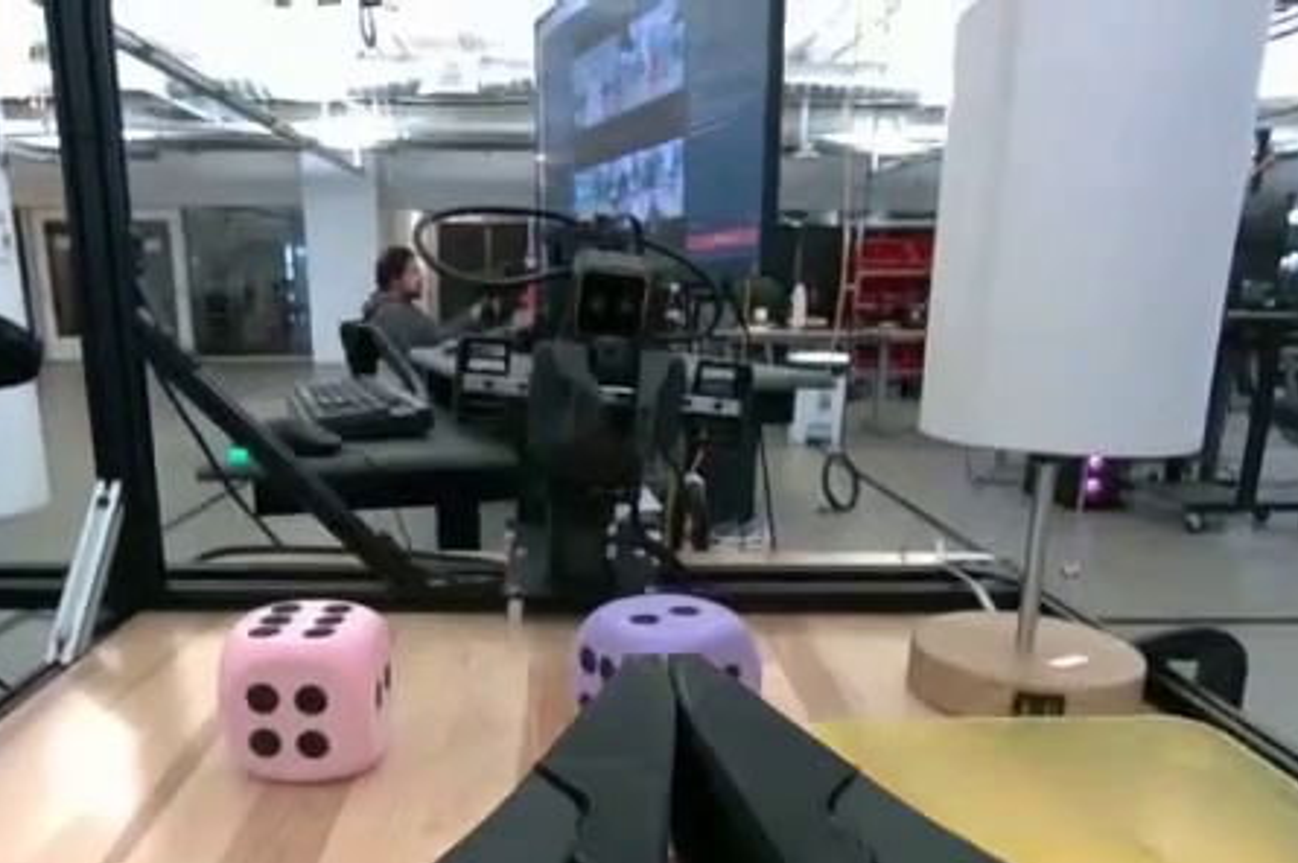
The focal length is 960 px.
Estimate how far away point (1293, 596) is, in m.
3.35
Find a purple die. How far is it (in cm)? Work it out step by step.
Position in the image: (649, 625)
Endpoints: (575, 652), (753, 638)
Apparent size = sqrt((753 - 575)^2 + (652 - 638)^2) = 179 px
Real size: about 9.8 cm
Distance from the camera = focal length * real size / apparent size = 960 * 9.8 / 179 = 52.6 cm
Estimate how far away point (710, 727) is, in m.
0.08
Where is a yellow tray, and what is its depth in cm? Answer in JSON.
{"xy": [1115, 803], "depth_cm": 43.1}
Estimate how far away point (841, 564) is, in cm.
86.2
